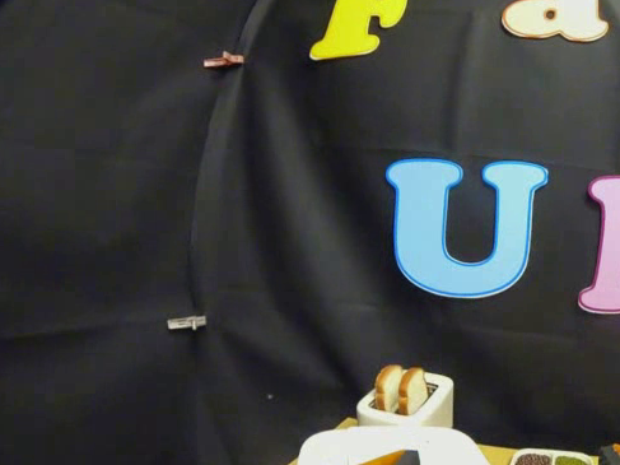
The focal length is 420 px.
Prompt: From the camera's viewpoint, is the surface at (614, 279) closer in than the surface at (450, 264)?
1. No
2. Yes
Response: 2

Prompt: i need the depth for the surface at (469, 60)
1. 30.5 in
2. 57.1 in
Response: 1

Prompt: Could you check which is nearer to the camera, the surface at (592, 373) or the surface at (340, 93)?
1. the surface at (340, 93)
2. the surface at (592, 373)
Response: 2

Prompt: Tell me the distance from the camera to the surface at (481, 10).
1. 20.8 in
2. 9.8 in
3. 14.3 in
4. 30.2 in
Response: 4

Prompt: From the camera, how far is the surface at (195, 107)?
1. 21.2 in
2. 11.1 in
3. 5.8 in
4. 40.4 in
Response: 4

